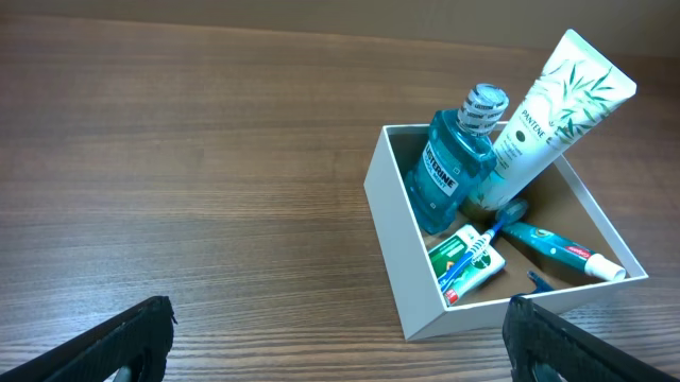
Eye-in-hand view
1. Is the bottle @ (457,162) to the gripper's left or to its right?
right
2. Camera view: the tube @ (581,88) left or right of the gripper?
right
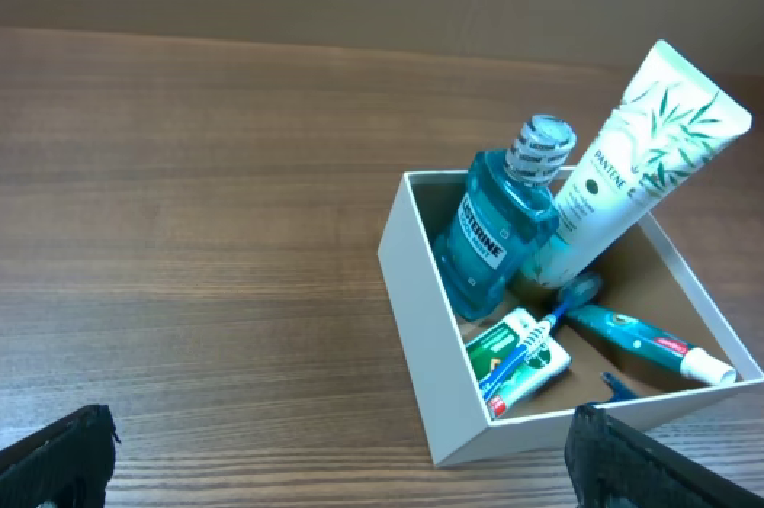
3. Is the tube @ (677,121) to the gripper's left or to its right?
right
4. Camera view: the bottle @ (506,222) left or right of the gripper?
right
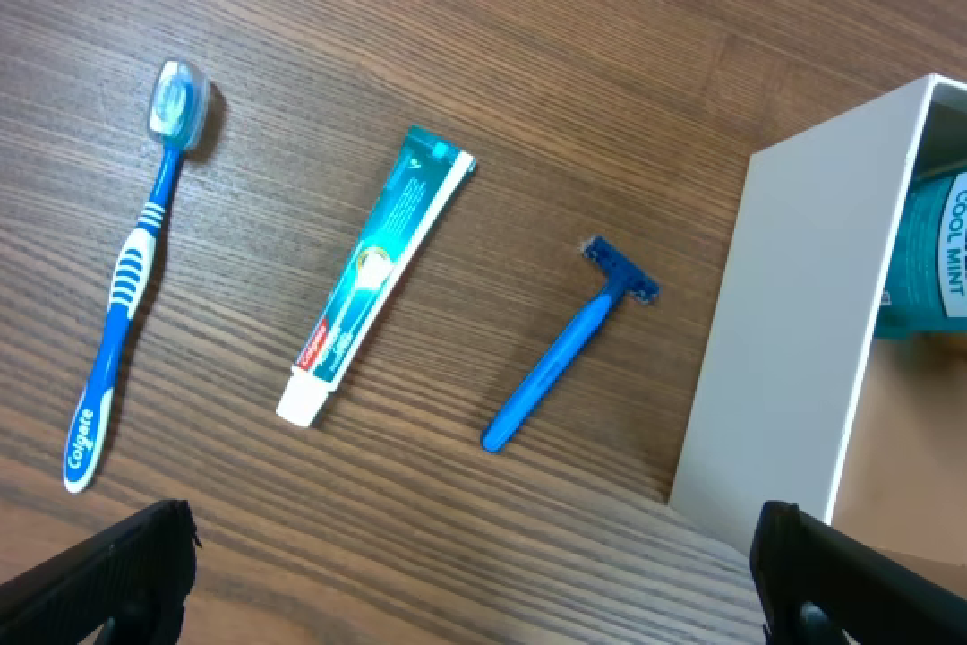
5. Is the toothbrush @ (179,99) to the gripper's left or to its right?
left
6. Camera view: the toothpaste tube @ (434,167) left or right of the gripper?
left
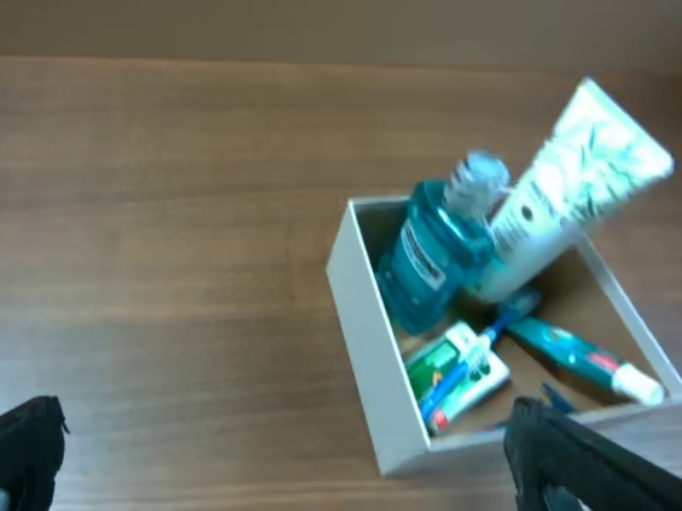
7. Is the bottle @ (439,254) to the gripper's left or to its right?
right
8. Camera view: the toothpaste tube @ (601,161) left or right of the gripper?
right
